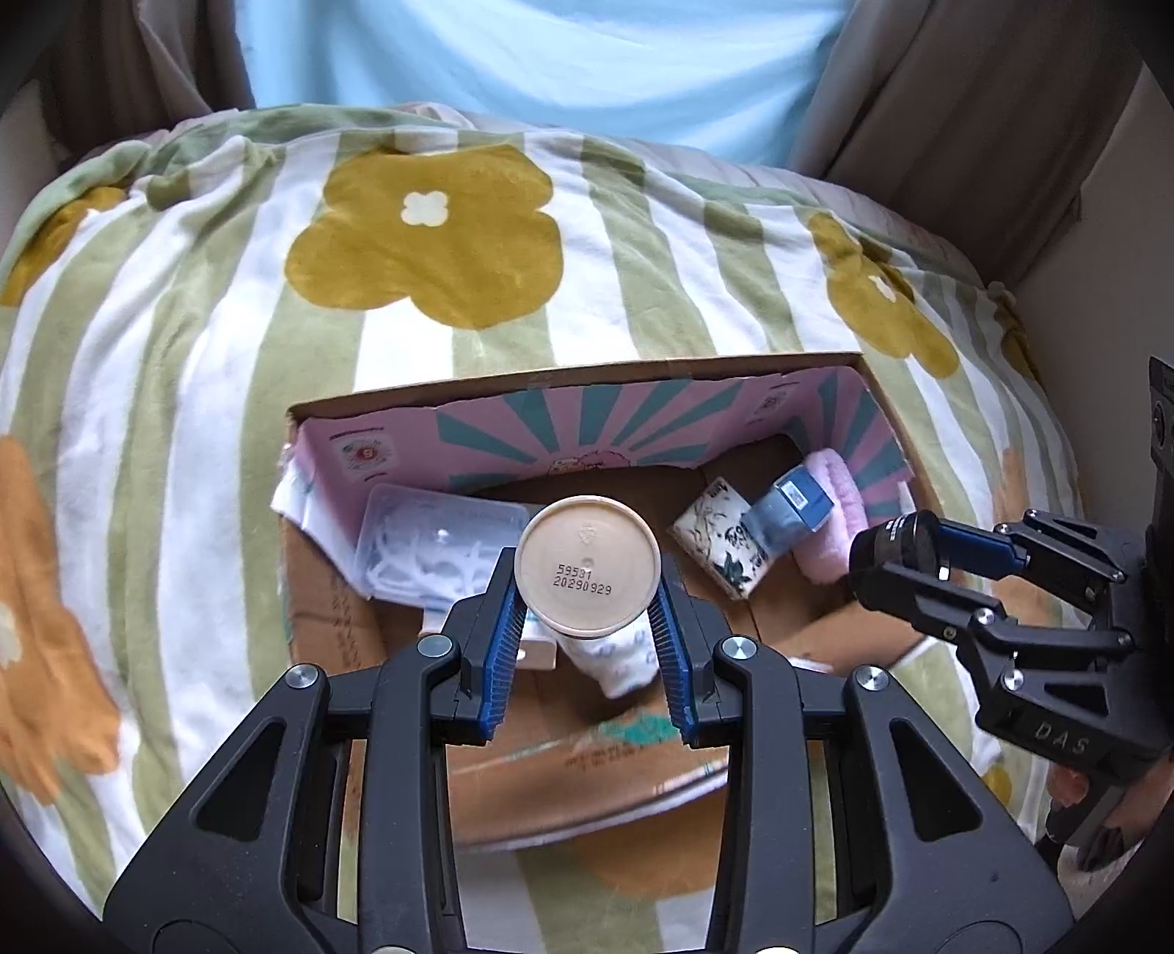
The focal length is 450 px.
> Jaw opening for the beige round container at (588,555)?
I'd estimate 3.4 cm.
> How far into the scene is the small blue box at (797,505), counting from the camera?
Maybe 23.2 cm.
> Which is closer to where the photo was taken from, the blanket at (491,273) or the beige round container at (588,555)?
The nearer one is the beige round container.
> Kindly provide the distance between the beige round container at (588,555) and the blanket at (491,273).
Roughly 29.9 cm.
